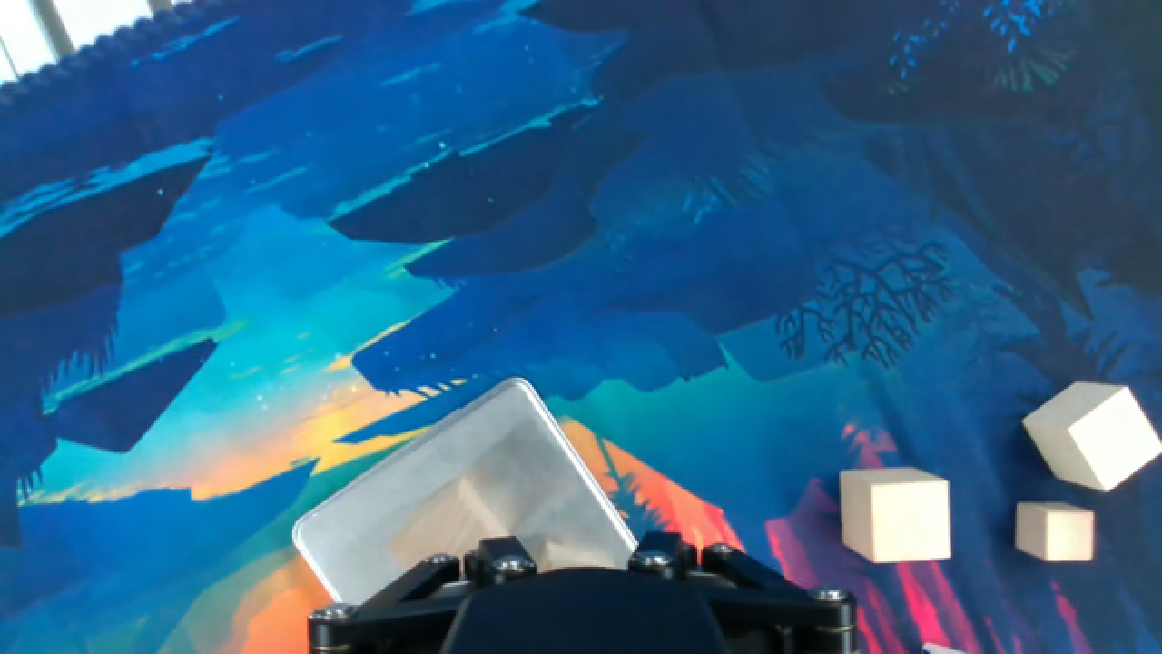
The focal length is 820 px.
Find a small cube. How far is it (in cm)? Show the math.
Location: (1055, 525)
Endpoints: (1054, 502), (1054, 560)
Span in pixels = 560 - 502 = 58 px
Real span ~ 2.3 cm
Depth = focal length * real span / span in pixels = 820 * 2.3 / 58 = 32.5 cm
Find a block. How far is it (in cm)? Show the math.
Location: (1092, 429)
Endpoints: (1064, 390), (1123, 479)
Span in pixels = sqrt((1123 - 1064)**2 + (479 - 390)**2) = 107 px
Real span ~ 4.1 cm
Depth = focal length * real span / span in pixels = 820 * 4.1 / 107 = 31.4 cm
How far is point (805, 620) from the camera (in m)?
0.132
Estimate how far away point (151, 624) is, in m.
0.314
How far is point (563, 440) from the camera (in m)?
0.317
